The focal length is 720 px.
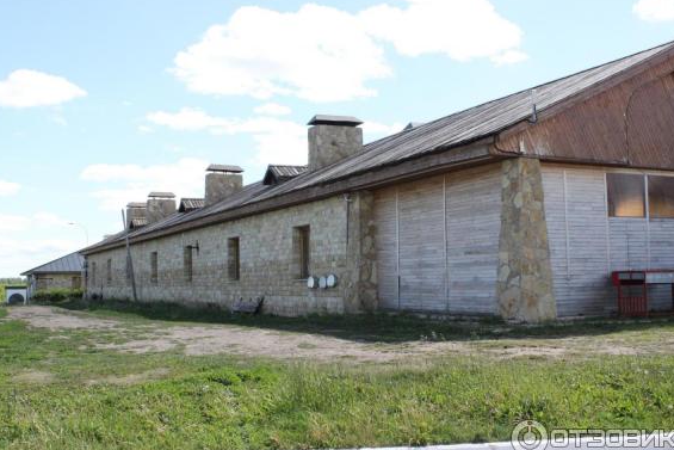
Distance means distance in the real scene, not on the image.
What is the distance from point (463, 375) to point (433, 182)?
767cm

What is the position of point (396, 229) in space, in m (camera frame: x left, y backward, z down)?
(-1.23, -14.85, 0.10)

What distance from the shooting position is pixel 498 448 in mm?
4923

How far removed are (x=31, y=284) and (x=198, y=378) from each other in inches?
2364

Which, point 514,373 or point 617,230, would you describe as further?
point 617,230

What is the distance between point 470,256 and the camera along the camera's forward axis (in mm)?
12749

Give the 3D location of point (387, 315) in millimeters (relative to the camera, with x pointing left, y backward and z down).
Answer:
(-995, -14268, 1801)

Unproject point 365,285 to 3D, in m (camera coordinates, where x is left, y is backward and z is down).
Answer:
(-0.62, -15.44, 1.31)

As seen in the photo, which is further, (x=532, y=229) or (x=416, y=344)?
(x=532, y=229)

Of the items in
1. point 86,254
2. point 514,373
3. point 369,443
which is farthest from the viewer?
point 86,254

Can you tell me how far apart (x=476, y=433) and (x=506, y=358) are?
2.76m

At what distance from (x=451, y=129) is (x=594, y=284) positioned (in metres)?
4.65

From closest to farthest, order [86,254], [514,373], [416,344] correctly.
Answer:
[514,373] < [416,344] < [86,254]

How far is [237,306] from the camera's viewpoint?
2124cm

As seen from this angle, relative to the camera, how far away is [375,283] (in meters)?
15.5

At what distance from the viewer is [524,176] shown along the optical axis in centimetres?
1157

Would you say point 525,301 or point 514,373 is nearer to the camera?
point 514,373

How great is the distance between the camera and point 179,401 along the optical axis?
5.94m

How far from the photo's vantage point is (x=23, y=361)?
900 cm

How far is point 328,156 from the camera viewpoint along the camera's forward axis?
73.3 ft

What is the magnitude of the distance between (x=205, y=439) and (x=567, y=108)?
9.19 metres

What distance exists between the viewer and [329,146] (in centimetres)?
2236

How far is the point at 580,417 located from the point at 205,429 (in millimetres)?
2852
